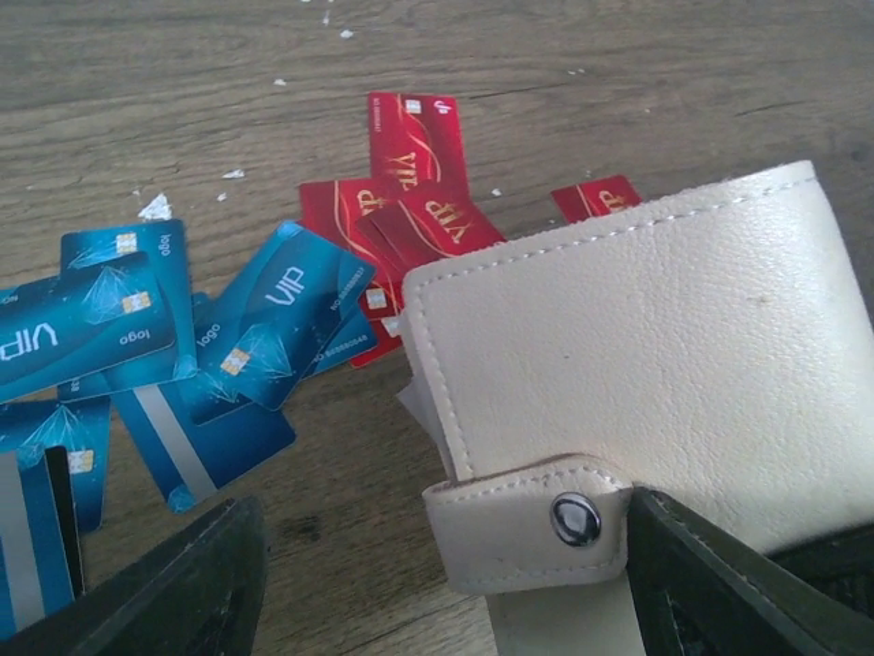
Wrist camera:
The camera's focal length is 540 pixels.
Query: What move do the gripper fingers need, in their own frame, to reach the red card located at x=417, y=146?
1: left 15 millimeters, down 39 millimeters, forward 253 millimeters 2: left 15 millimeters, up 39 millimeters, forward 253 millimeters
Result: 2
Query: What move do the gripper fingers need, in their own frame, to reach the metal snap?
1: right 22 millimeters, up 3 millimeters, back 1 millimeter 2: left 22 millimeters, up 3 millimeters, back 1 millimeter
Result: 1
Query: What distance is the blue card located at x=77, y=324 from the robot's fingertips?
1: 210 millimeters 2: 434 millimeters 3: 102 millimeters 4: 49 millimeters
Result: 1
Query: How big is the sideways gap from the hand to the VIP card located at x=34, y=427, and which way?
1: left 161 millimeters 2: right 161 millimeters
Result: 1
Query: how much further does the gripper need to advance to be level with the VIP card located at x=34, y=427
1: 208 millimeters 2: 101 millimeters
Result: 2
